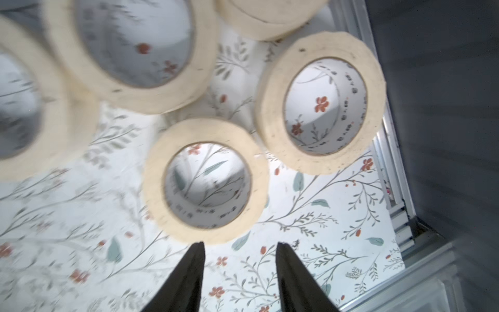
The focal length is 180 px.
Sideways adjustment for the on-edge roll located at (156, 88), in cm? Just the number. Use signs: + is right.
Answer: -6.8
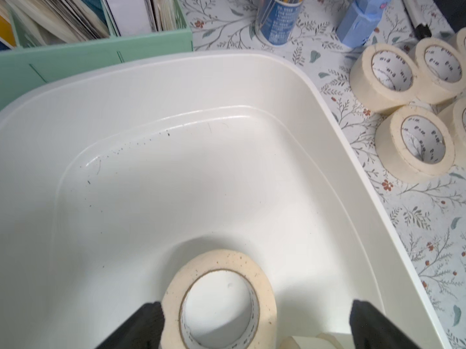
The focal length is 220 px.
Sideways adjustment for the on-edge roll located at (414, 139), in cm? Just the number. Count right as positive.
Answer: +28.2
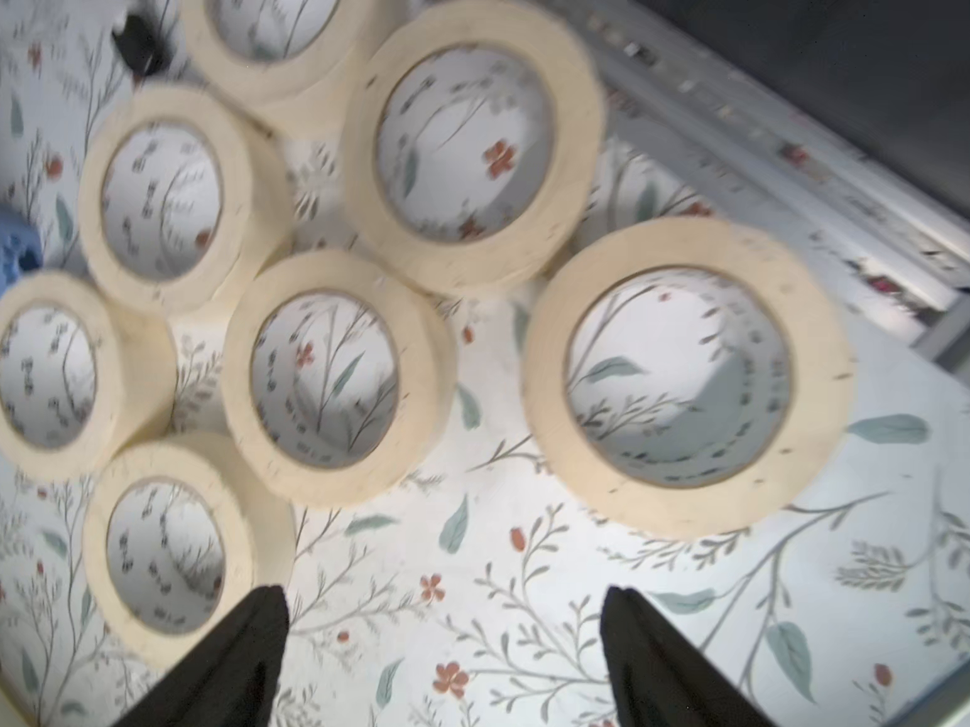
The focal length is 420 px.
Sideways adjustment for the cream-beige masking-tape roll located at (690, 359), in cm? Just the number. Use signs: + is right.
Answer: +11.1
